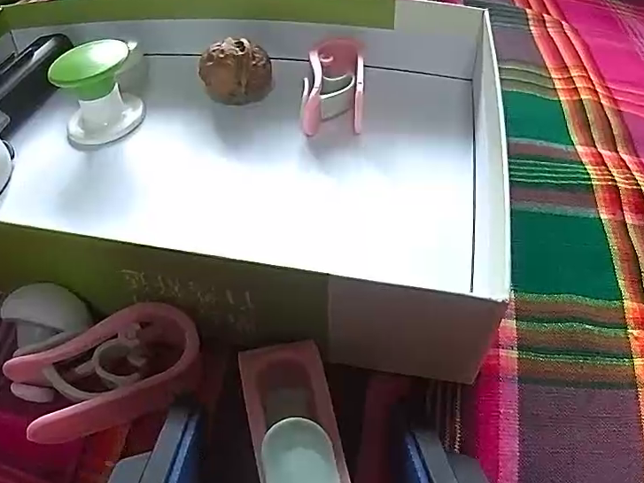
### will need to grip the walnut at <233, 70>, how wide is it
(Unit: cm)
roughly 2.8 centimeters

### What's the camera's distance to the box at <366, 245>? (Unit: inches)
roughly 6.4 inches

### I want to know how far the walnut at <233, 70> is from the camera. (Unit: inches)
roughly 7.6 inches

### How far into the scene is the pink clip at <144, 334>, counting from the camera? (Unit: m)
roughly 0.128 meters

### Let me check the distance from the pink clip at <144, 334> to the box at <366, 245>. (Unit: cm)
roughly 7.0 centimeters

